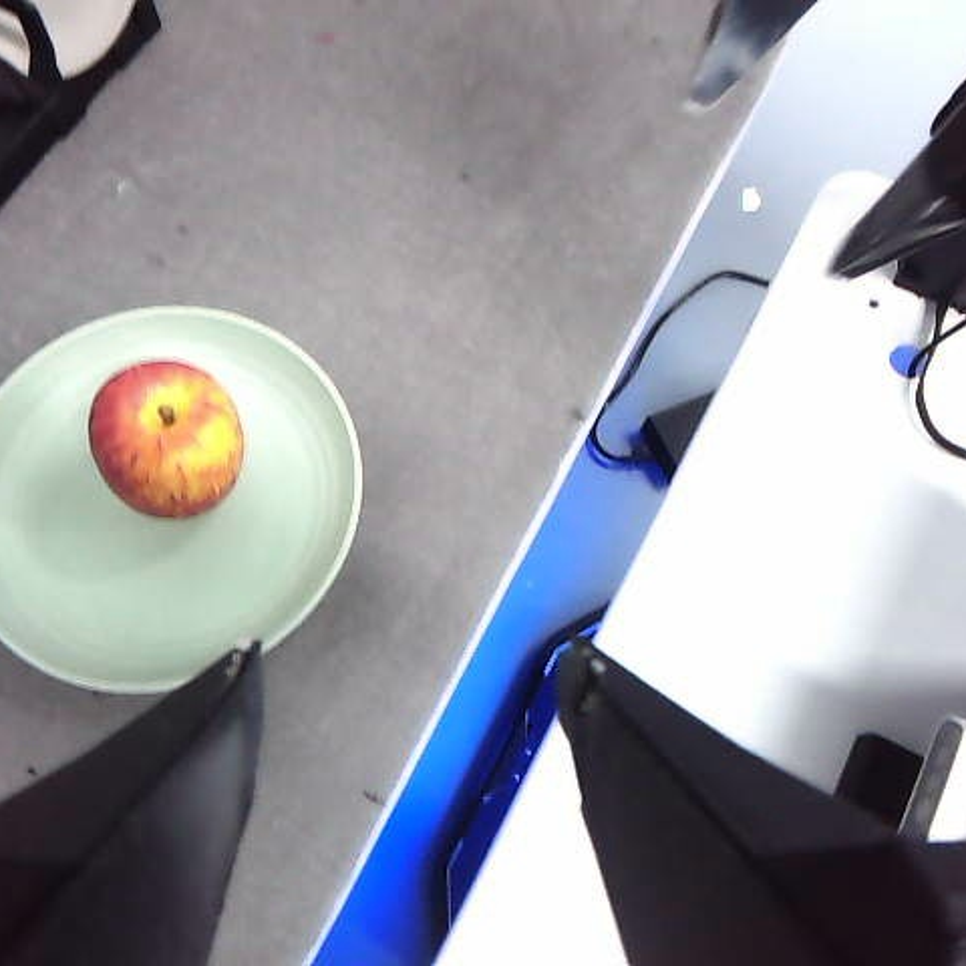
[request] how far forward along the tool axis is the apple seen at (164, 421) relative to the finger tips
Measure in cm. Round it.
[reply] 29
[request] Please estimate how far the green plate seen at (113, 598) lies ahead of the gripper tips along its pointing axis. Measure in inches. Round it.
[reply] 12
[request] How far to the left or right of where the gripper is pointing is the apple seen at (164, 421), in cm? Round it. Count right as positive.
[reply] -11
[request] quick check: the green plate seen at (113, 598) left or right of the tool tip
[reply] left
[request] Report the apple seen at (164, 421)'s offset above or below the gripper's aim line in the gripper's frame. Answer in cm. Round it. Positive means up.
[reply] -5
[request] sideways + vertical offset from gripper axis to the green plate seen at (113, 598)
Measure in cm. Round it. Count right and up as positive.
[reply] (-15, -14)
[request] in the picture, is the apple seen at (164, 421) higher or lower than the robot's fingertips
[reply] higher
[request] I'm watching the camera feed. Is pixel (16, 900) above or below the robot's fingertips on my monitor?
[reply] below
